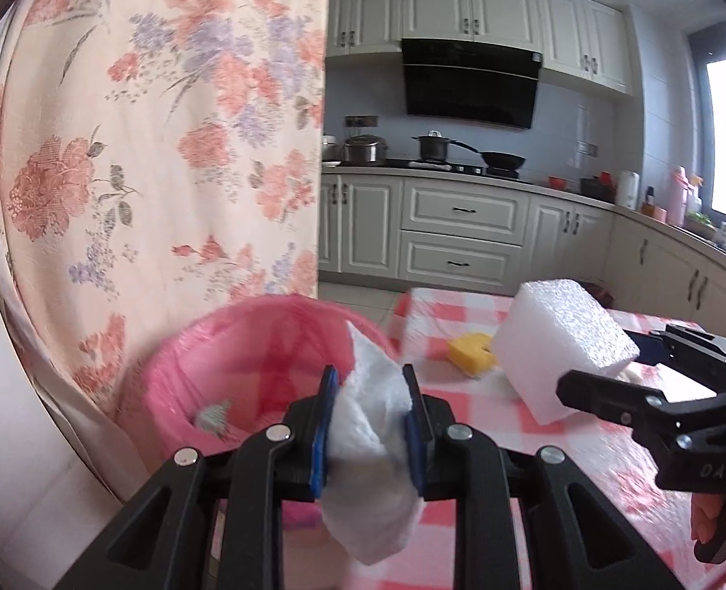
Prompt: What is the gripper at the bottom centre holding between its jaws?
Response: A crumpled white tissue

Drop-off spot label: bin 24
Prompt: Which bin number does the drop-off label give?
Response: Bin 24

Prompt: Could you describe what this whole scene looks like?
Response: This is a home kitchen with pale panelled cabinets, a dark range hood and pots along the back counter. In front are a flowery curtain, a pink-lined bin and a table with a red and white checked cover. Black robotic grippers reach in from the bottom and the right side.

Prompt: Work out how far the crumpled white tissue @ (370, 464) is from the camera's viewpoint.
Response: 7.8 centimeters.

Prompt: Estimate the camera's range to the floral curtain @ (159, 170).
Response: 30.4 centimeters.

Prompt: Nearer to camera: the foam block @ (565, 340), or the pink-lined trash bin @ (249, 370)?
Response: The foam block.

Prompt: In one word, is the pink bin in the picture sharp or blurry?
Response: Blurry

Prompt: Give the depth of the spot at pixel (418, 451) relative to the camera.
Response: 7.5 centimeters.

